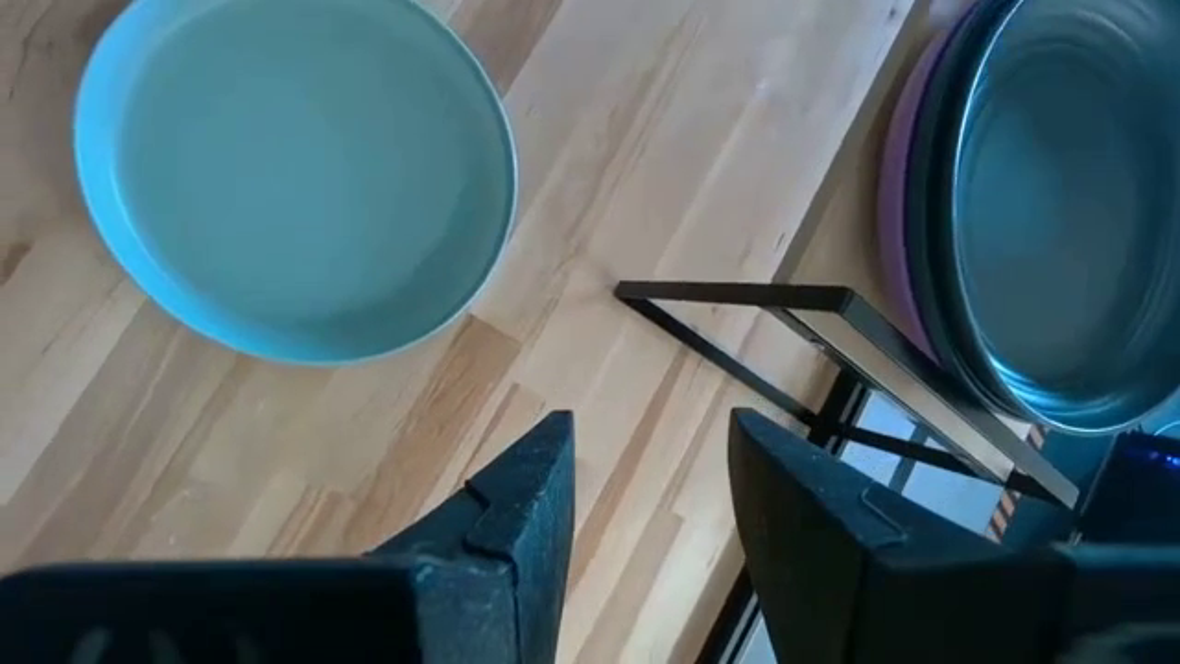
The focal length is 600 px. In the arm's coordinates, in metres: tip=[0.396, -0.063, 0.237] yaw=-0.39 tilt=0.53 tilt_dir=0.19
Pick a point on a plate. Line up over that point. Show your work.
Plate: at (292, 139)
Spot straight below the gripper: (432, 337)
Gap right in the picture ≈ -0.064 m
Gap up in the picture ≈ 0.097 m
Picture right, in the arm's axes = (cos(yaw), sin(yaw)) = (cos(-0.39), sin(-0.39)) = (0.925, -0.380)
Picture up, in the arm's axes = (-sin(yaw), cos(yaw)) = (0.380, 0.925)
Move = gap right × picture right + gap up × picture up = -0.064 × (0.925, -0.380) + 0.097 × (0.380, 0.925) = (-0.022, 0.114) m
New position = tip + move = (0.396, -0.063) + (-0.022, 0.114) = (0.374, 0.051) m
Length of the move = √((-0.022)² + 0.114²) = 0.116 m
Lined up before moving (within 0.02 m)? 0.116 ≥ 0.02, so no
